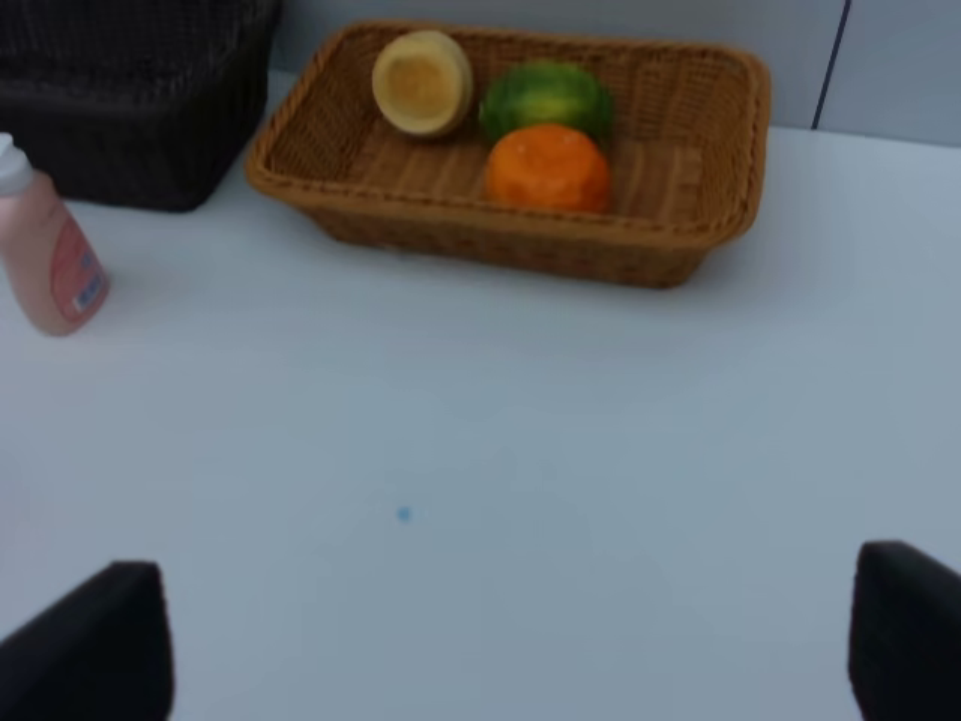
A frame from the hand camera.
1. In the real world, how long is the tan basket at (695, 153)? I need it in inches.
11.6 inches.
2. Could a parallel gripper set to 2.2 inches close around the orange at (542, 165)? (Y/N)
N.
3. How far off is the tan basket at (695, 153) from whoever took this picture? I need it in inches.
Its depth is about 24.1 inches.
